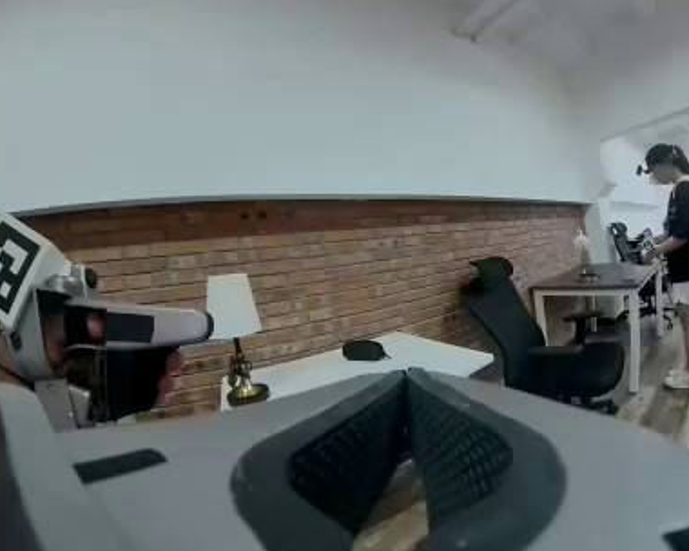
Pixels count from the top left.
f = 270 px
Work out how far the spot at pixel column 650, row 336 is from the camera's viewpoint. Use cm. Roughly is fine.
160 centimeters from the camera.
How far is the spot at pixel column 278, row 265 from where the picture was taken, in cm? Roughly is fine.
Its depth is about 123 centimeters.
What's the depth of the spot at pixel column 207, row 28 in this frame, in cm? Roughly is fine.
I'd estimate 95 centimeters.
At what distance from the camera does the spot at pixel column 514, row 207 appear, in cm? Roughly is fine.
Roughly 180 centimeters from the viewpoint.
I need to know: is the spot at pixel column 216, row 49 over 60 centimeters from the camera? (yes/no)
Yes
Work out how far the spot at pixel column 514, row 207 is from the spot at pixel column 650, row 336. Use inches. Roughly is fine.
Just about 77 inches.
